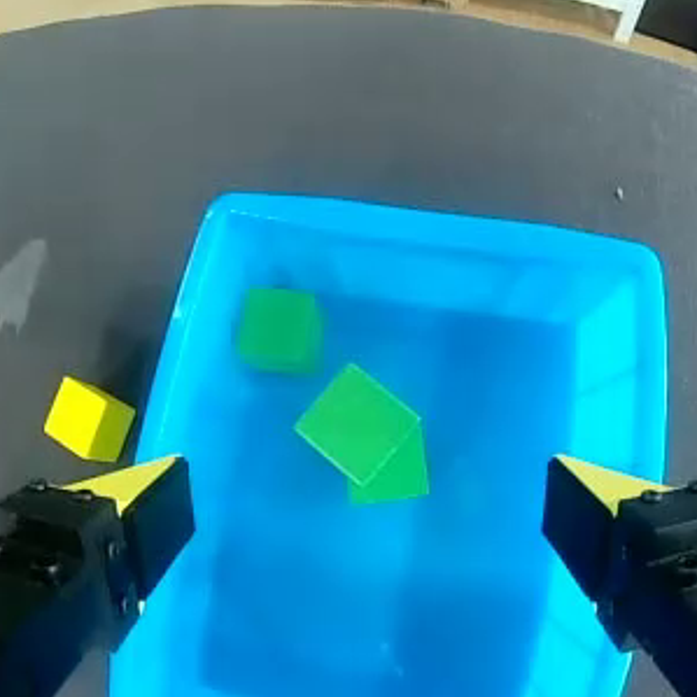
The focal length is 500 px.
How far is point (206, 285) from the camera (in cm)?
16.8
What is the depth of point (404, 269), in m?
0.188
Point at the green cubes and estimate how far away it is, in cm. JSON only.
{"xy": [360, 430], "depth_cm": 14.8}
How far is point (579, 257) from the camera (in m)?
0.160
